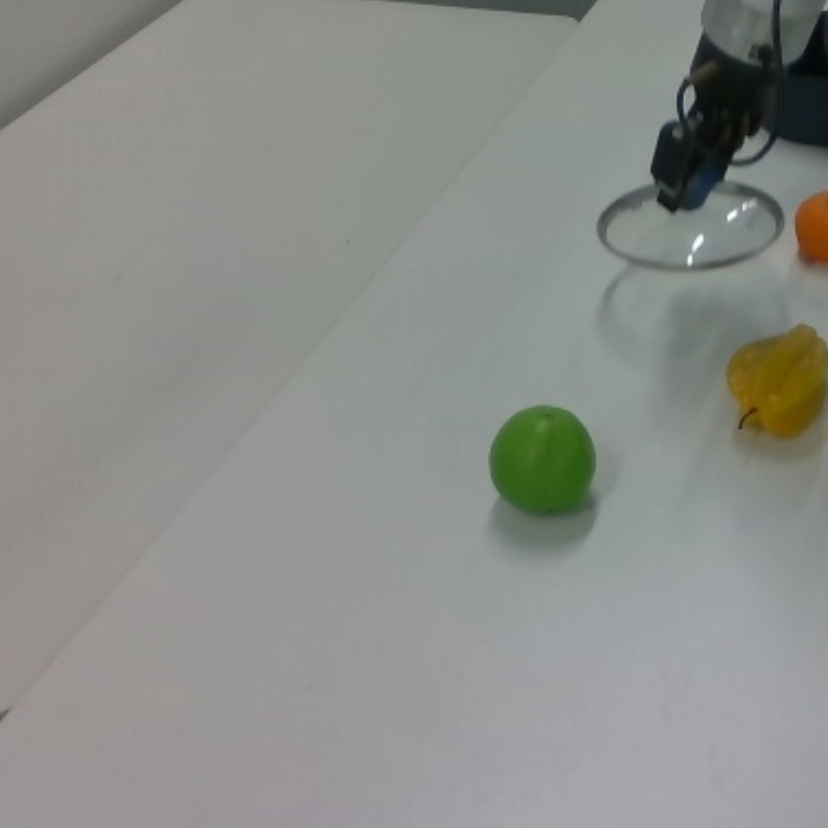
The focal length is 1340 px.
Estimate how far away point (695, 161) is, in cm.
111.9
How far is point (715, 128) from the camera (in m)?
1.105
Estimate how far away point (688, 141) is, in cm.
107.6
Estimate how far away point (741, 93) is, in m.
1.061
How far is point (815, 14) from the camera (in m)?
1.011
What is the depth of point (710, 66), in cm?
105.9
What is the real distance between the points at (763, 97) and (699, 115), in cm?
5.4
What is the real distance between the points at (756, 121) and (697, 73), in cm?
11.7
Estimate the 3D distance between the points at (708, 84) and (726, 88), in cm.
1.5
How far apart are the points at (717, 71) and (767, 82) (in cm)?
4.1
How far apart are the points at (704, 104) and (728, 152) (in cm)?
10.9
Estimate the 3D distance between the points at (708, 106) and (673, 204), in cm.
11.1
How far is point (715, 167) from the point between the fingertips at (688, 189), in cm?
3.4
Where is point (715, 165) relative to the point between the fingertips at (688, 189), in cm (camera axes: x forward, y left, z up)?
0.9, -2.4, 2.2
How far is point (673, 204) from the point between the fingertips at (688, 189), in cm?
3.8
